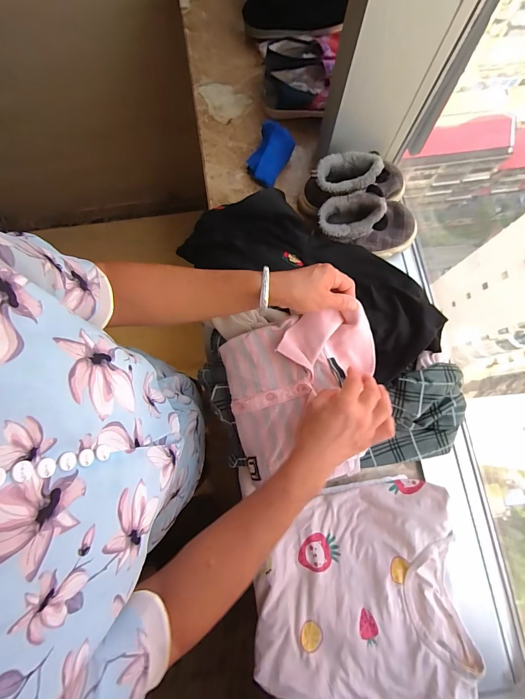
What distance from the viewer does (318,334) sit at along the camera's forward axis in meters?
0.450

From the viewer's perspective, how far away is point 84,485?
24.1cm

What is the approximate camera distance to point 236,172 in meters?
0.728

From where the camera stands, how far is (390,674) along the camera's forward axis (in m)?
0.446

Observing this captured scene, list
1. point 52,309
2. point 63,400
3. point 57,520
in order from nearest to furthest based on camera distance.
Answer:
point 57,520, point 63,400, point 52,309

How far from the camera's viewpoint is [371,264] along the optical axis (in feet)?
1.919

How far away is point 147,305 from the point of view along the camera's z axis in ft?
1.346

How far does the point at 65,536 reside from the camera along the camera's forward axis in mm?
216

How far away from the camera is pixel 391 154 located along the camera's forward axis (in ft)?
2.219

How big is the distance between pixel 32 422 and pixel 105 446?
67 mm

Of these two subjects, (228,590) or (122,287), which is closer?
(228,590)

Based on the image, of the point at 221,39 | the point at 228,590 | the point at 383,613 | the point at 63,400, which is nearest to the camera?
the point at 63,400

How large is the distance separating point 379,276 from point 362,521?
0.418 m

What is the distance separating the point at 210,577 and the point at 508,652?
1.808 feet

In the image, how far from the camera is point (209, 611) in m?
0.324

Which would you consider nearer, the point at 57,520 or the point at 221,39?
the point at 57,520

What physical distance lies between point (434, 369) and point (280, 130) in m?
0.602

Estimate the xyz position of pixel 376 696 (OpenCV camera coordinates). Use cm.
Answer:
(15.8, 48.0, 43.7)

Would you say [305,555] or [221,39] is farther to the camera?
[221,39]

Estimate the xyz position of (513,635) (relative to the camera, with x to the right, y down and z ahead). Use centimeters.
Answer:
(41.3, 47.1, 52.1)

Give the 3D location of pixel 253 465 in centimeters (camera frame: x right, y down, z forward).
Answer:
(-1.4, 17.3, 47.2)

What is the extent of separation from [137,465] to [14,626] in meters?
0.128

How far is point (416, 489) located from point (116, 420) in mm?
445
